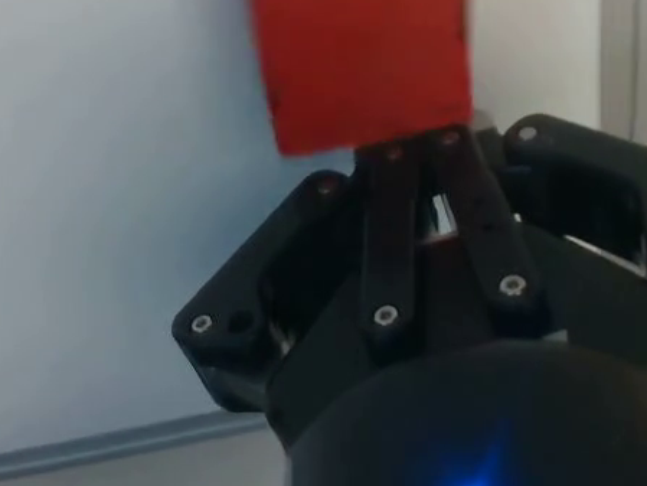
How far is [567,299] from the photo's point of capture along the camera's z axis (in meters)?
0.136

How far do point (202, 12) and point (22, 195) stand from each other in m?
0.090

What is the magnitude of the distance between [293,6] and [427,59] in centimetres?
3.0

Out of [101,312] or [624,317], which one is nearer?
[624,317]

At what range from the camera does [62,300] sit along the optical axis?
0.322m

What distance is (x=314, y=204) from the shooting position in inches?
7.29

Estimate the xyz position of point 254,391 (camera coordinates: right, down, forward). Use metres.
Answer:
(-0.013, 0.027, 0.162)

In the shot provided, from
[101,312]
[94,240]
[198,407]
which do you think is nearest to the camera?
[94,240]

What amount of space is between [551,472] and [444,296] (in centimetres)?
4.5

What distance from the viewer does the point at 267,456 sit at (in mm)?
397

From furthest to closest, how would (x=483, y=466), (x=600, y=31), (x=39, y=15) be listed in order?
(x=600, y=31) > (x=39, y=15) > (x=483, y=466)

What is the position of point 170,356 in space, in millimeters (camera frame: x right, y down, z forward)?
(-60, 45, 346)

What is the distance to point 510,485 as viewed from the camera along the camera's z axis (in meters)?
0.101

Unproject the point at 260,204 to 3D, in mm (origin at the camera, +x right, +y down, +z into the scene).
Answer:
(-22, -13, 299)

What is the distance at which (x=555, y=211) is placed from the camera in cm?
18.7

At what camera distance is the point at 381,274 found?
0.485 ft

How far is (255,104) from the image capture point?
27.3cm

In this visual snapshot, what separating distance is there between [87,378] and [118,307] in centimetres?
4.3

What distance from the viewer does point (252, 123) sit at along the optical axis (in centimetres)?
27.8

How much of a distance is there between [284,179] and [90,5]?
84 millimetres

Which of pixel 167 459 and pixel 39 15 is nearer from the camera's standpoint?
pixel 39 15

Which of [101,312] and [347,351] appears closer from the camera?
[347,351]

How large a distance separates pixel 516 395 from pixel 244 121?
182 millimetres
